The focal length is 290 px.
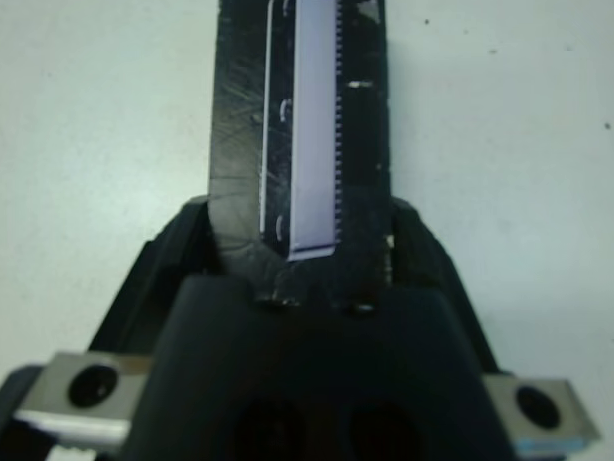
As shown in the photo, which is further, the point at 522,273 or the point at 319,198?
the point at 522,273

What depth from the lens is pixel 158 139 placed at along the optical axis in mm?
106

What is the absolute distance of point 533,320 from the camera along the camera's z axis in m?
0.108

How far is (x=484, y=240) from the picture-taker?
0.362ft

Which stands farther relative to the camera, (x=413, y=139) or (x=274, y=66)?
(x=413, y=139)

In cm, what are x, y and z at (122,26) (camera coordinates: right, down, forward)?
(-7.2, -8.0, 11.1)

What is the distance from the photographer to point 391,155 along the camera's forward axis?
0.367 feet

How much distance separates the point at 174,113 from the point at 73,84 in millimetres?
41

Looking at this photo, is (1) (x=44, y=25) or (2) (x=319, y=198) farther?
(1) (x=44, y=25)

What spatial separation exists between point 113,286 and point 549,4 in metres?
0.210

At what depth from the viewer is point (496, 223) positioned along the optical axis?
0.366 feet

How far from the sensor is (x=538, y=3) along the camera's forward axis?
126 mm

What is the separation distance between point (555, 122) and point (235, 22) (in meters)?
0.126

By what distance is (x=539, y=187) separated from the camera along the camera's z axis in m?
0.115

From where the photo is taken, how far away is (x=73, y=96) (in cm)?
10.6

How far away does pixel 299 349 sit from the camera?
4.7 centimetres

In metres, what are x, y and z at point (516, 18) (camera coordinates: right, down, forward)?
(0.088, -0.089, 0.124)

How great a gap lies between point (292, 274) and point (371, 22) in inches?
3.32

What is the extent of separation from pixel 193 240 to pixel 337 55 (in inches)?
2.85

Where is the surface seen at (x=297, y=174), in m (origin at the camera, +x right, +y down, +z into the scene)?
(-0.003, -0.017, 0.089)
